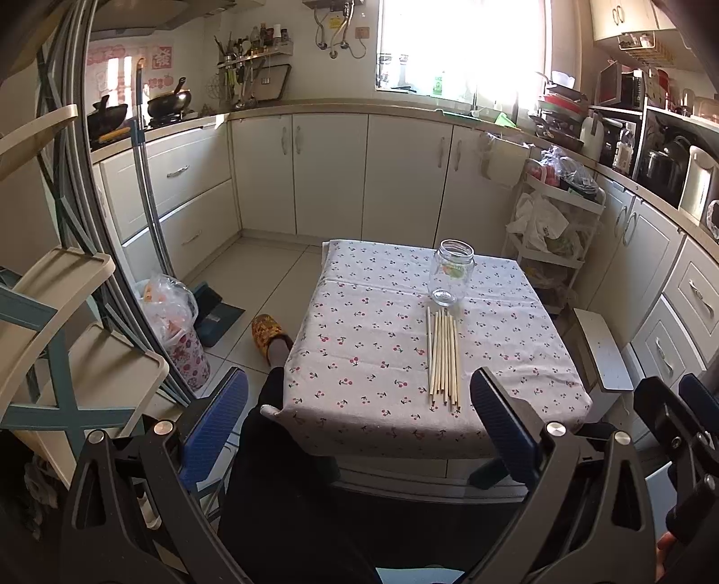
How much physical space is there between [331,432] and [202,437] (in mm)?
309

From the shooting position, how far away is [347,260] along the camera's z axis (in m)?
0.655

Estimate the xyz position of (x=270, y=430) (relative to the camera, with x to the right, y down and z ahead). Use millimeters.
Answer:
(-136, 215, 380)

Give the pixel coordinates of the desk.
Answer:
(360, 324)

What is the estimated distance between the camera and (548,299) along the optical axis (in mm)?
1121

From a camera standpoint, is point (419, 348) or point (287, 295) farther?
point (287, 295)

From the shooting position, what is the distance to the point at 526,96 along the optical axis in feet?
3.913

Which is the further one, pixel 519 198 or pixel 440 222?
pixel 440 222

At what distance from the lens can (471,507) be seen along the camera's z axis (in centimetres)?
53.2

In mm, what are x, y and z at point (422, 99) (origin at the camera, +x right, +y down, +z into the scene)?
(396, -1176, 1359)

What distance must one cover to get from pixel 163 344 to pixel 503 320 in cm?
84.8

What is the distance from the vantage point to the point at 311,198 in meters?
1.360

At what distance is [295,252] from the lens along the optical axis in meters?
1.494

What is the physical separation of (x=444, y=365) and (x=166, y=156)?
1.233m

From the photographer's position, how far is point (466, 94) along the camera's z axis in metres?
1.292

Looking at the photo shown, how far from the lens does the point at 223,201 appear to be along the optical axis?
4.365 ft

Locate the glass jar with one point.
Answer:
(450, 277)

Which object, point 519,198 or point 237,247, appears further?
point 237,247

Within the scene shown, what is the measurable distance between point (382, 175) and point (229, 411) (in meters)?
1.275
